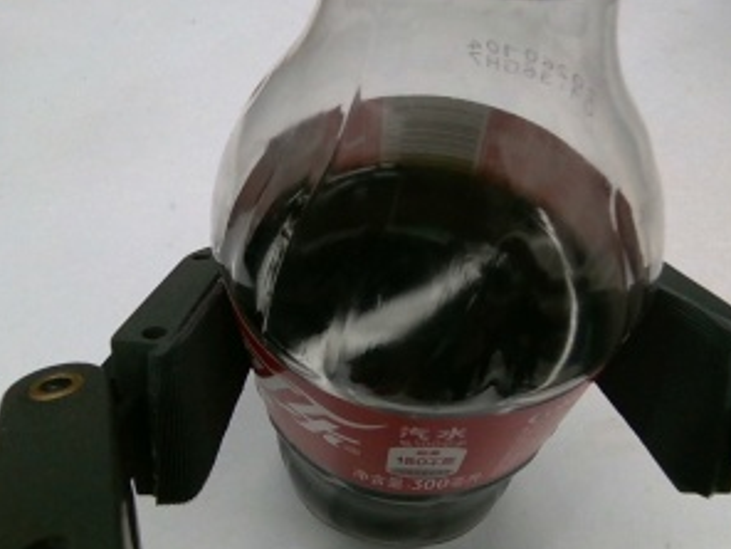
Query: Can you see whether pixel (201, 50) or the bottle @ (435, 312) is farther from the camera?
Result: My answer is pixel (201, 50).
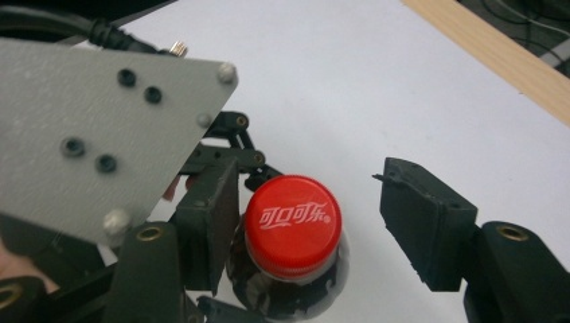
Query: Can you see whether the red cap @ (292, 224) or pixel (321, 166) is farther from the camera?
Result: My answer is pixel (321, 166).
